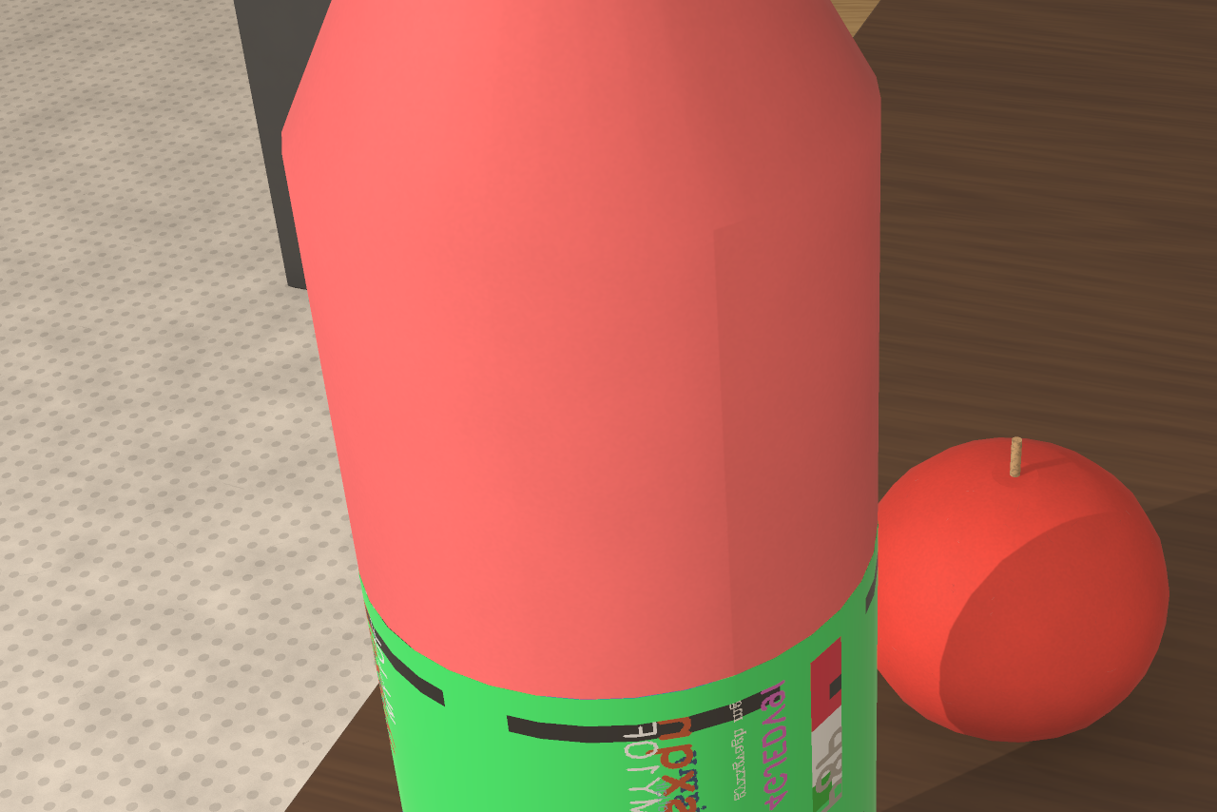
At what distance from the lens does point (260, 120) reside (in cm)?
190.7

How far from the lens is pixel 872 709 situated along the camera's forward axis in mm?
336

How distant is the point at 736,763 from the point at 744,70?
113 millimetres

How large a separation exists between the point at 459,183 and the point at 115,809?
49.16 inches

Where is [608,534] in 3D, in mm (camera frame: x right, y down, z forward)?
(0, 18, 275)

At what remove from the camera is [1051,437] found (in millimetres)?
603

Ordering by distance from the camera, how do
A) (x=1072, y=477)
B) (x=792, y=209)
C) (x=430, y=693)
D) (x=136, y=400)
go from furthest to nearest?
(x=136, y=400) > (x=1072, y=477) > (x=430, y=693) > (x=792, y=209)

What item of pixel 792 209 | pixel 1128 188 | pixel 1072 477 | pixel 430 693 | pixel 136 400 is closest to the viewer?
pixel 792 209

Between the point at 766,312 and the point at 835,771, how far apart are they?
0.097 metres

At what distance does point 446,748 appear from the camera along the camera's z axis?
313 millimetres

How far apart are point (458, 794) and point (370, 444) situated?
0.221 ft

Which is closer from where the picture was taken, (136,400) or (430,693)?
(430,693)

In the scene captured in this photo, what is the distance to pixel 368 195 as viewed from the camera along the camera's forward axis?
0.848 feet

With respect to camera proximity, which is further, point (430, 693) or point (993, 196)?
point (993, 196)

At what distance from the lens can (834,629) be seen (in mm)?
307

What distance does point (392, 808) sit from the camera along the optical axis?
0.491m

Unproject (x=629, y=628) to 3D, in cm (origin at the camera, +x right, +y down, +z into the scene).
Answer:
(0.3, 3.3, 28.5)

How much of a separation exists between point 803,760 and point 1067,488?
0.175 meters

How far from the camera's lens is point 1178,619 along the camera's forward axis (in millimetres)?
529

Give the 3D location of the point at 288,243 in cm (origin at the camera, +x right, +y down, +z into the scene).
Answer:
(-32.7, -16.6, 198.2)

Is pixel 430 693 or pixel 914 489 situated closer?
pixel 430 693

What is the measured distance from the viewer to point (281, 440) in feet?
5.861

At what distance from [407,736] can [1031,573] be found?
185mm
